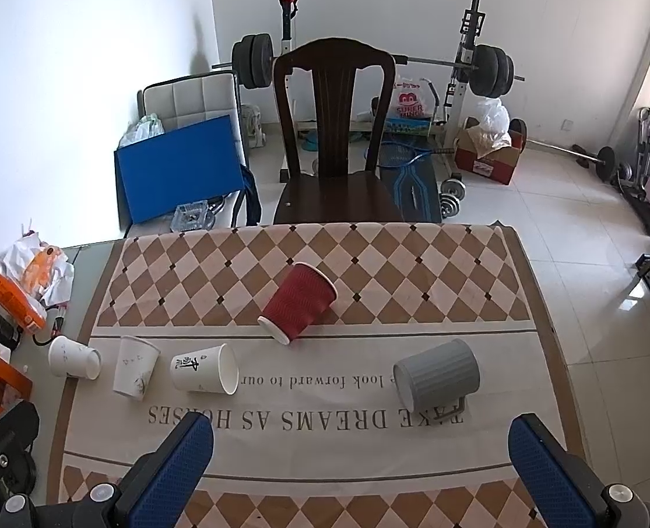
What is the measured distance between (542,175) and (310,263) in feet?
7.520

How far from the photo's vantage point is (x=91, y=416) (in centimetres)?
48.8

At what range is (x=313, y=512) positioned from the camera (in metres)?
0.398

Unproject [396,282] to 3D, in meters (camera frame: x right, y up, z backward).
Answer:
(0.129, -0.033, -0.647)

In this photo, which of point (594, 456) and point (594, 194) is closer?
point (594, 456)

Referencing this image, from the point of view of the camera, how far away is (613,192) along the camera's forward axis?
2.152 meters

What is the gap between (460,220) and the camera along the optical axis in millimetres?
1844

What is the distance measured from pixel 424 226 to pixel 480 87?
5.093 ft

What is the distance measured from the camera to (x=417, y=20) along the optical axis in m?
1.808

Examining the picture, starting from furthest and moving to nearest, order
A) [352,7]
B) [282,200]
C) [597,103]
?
[597,103] → [352,7] → [282,200]

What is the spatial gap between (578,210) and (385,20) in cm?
174.7

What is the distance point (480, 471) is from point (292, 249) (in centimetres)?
51.9

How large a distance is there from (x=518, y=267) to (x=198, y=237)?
26.61 inches

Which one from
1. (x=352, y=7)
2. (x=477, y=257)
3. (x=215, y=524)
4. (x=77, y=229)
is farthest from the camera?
(x=352, y=7)

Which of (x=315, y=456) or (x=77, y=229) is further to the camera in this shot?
(x=77, y=229)

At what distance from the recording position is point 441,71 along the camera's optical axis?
6.770 ft

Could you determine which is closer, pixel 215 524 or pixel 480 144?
pixel 215 524

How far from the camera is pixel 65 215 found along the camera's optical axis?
0.861 metres

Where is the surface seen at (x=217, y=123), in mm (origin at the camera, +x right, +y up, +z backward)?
(-402, 526, -1219)

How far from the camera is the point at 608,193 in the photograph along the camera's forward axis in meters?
2.132

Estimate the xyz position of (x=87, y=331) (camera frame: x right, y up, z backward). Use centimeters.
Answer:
(-48.5, -11.5, -60.2)

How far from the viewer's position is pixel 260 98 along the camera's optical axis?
228.1cm

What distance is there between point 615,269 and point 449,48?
1.719 metres
